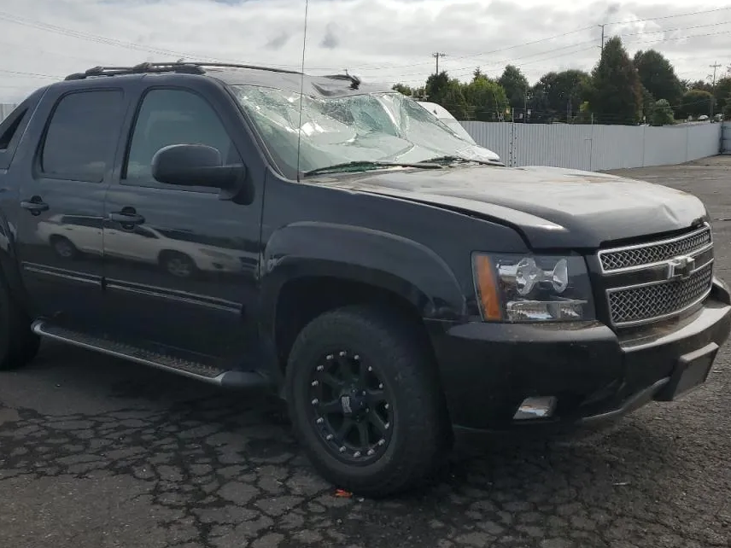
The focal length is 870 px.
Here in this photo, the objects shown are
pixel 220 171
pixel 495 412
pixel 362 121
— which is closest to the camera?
pixel 495 412

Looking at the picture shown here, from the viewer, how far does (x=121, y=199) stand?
458cm

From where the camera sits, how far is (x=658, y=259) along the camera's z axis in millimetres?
3627

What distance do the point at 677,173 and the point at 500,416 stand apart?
113 feet

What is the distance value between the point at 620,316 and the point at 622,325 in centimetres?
4

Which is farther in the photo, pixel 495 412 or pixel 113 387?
pixel 113 387

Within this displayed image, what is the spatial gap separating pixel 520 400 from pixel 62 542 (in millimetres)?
1849

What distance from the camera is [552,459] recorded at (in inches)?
163

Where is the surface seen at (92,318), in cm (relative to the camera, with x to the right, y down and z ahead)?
(-157, 26, 491)

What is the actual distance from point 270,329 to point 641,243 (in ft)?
5.38

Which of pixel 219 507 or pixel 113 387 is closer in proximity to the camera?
pixel 219 507

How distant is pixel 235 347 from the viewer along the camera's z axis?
417 cm

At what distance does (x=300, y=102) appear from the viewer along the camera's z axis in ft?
14.6

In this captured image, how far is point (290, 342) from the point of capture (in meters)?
4.01

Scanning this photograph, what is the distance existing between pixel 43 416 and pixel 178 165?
188cm

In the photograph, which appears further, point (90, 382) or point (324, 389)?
point (90, 382)

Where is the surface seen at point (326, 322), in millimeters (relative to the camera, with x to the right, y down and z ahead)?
(-165, 204, 3674)

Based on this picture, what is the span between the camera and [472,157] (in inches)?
194

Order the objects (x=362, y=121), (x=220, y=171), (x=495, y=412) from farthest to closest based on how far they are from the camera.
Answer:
(x=362, y=121) > (x=220, y=171) > (x=495, y=412)

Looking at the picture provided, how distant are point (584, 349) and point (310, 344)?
3.80 ft

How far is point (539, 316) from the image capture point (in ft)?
10.8

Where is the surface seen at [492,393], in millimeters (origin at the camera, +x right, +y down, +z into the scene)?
(469, 442, 3249)

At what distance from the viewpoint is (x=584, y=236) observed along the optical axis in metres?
3.34
